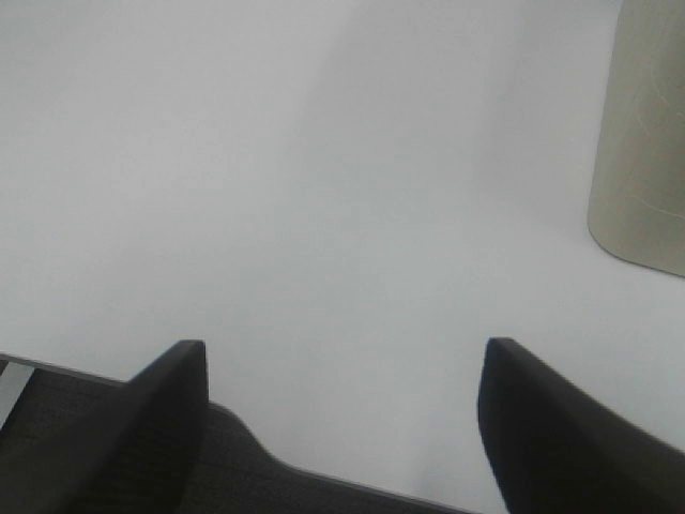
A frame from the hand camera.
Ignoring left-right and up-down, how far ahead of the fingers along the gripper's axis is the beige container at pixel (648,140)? Approximately 187 millimetres
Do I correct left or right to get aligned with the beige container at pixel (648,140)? Right
